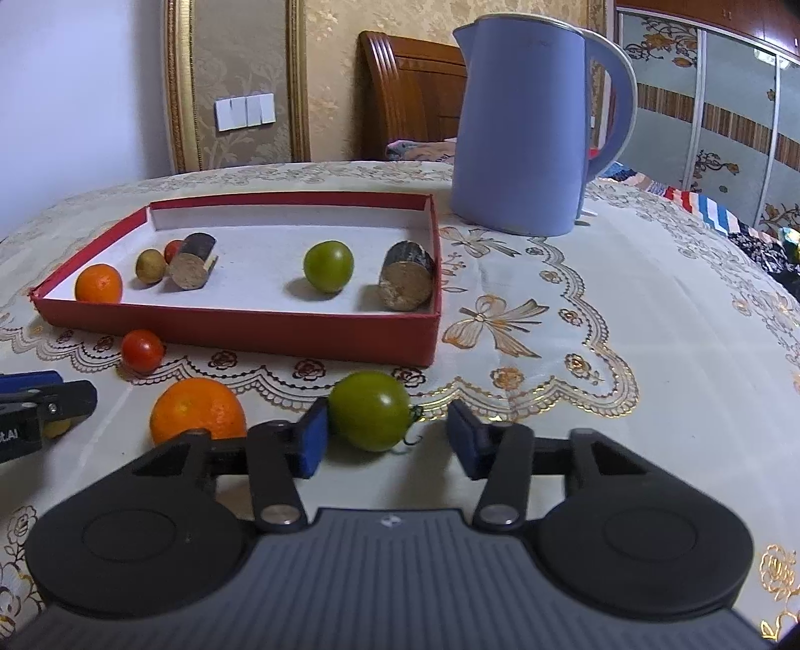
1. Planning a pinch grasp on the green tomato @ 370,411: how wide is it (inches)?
It measures about 1.3 in.
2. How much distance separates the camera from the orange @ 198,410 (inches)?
5.2 in.
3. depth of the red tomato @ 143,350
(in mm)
Roughly 180 mm from the viewpoint.
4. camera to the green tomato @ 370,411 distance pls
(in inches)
Estimated at 5.0 in.
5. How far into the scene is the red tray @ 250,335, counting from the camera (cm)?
19.5 cm.
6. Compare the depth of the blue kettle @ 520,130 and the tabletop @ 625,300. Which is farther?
The blue kettle, I'd say.
